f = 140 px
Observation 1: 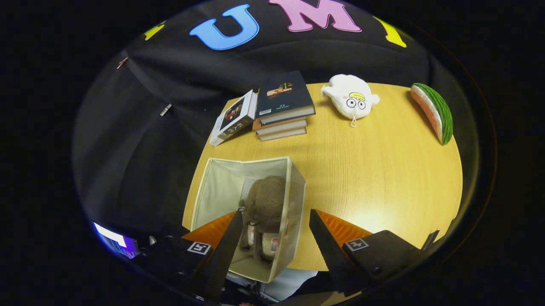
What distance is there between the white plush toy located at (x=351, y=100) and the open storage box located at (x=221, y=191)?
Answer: Roughly 485 mm
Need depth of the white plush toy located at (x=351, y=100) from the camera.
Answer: Roughly 344 mm
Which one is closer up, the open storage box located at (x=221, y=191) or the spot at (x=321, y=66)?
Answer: The open storage box located at (x=221, y=191)
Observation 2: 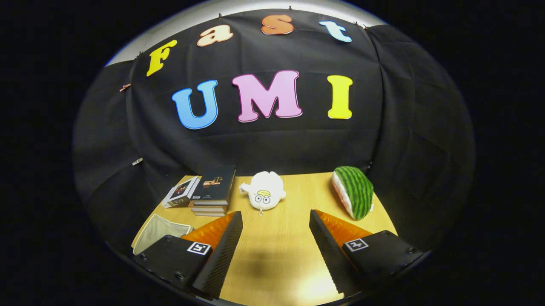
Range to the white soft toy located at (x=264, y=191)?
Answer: Roughly 540 mm
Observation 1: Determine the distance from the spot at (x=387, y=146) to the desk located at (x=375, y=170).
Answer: Roughly 99 mm
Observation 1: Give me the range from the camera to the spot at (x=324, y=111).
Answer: Roughly 467 mm
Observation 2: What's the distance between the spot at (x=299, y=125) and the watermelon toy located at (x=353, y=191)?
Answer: Roughly 521 mm
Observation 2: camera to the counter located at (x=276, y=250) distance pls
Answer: Roughly 359 mm
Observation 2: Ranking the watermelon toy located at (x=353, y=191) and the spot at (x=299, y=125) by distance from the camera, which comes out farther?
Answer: The spot at (x=299, y=125)
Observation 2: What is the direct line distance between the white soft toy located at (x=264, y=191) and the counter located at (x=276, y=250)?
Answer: Roughly 270 mm
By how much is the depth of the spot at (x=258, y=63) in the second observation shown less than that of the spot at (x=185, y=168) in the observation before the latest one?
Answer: 261 mm
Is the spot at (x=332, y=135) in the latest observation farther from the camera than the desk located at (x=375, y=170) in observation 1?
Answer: Yes
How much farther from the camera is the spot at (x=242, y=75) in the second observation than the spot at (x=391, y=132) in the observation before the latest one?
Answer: 299 mm
